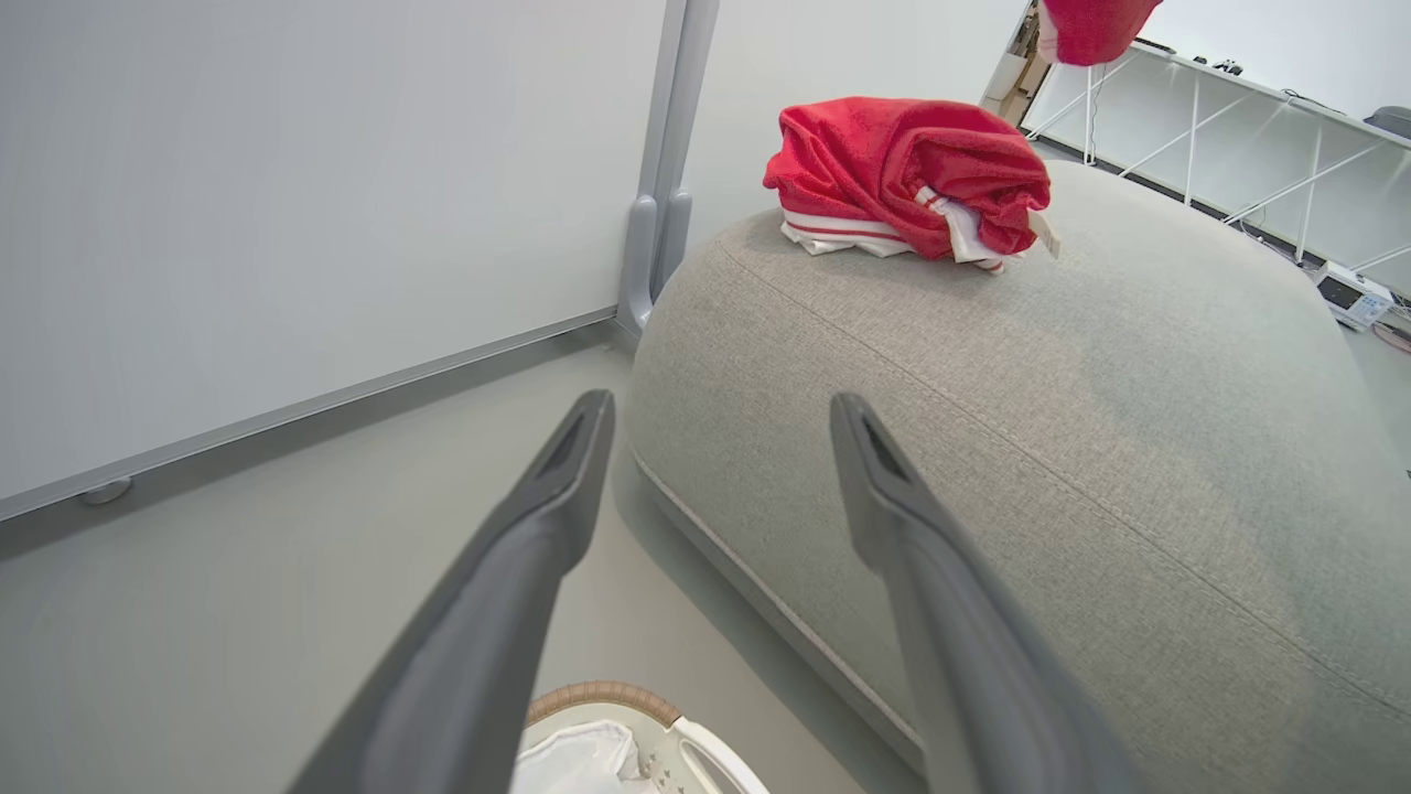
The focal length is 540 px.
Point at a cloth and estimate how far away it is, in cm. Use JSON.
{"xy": [894, 169], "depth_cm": 35.2}
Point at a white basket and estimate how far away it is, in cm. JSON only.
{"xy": [678, 742], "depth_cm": 30.7}
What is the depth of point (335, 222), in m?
0.445
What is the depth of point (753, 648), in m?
0.508
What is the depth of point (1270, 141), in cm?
281.2
